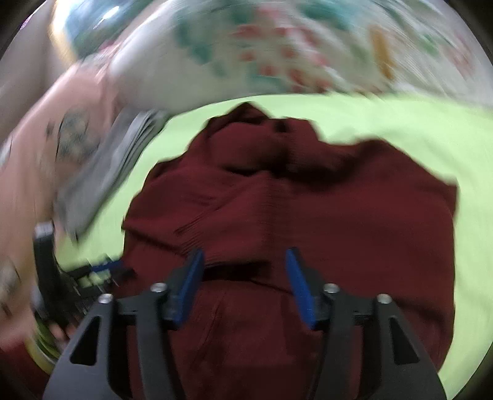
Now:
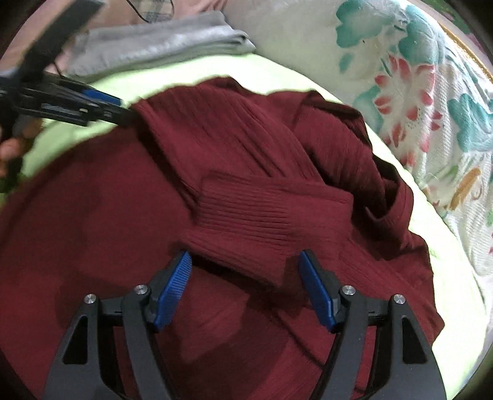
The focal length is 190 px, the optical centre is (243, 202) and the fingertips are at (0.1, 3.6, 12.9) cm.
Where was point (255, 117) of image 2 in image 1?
[184, 178]
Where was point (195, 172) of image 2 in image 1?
[172, 235]
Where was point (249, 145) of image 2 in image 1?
[191, 198]
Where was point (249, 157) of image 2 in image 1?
[194, 204]
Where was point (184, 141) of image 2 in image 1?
[160, 224]
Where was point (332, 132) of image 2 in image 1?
[234, 138]
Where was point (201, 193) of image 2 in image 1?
[179, 245]
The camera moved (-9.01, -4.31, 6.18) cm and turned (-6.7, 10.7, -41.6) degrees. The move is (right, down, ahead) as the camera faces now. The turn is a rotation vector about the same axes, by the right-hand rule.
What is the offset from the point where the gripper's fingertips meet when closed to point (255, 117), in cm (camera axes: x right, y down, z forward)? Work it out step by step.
Same point in image 1: (184, 178)
Lens distortion: small
Without the rotation = (184, 178) rotated by (6.7, -10.7, 41.6) degrees = (186, 104)
Shift in x = 186 - 255 = -69 px
Pixels from centre = 186 - 243 = -57 px
Depth = (focal length · move right - pixels from centre · move ahead) / shift = (190 · (-9.01) - (-57) · 6.18) / (-69) = (-1711.9 - (-352.26)) / (-69) = -1359.64 / (-69) = 19.7 cm
Right of the camera ≈ 1.3 cm
Down from the camera ≈ -9.6 cm
Offset = (right, down, depth) - fingertips = (1.3, -9.6, 19.7) - (0.1, 3.6, 12.9) = (1.2, -13.2, 6.8) cm
Between the fingers? no
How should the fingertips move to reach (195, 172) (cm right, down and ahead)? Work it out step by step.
Same point in image 1: (172, 235)
Lens distortion: too large to triangulate
Estimated depth ≈ 15.7 cm
Right of the camera ≈ -4.2 cm
Down from the camera ≈ -2.6 cm
Offset = (right, down, depth) - fingertips = (-4.2, -2.6, 15.7) - (0.1, 3.6, 12.9) = (-4.3, -6.2, 2.8) cm
Between the fingers? no
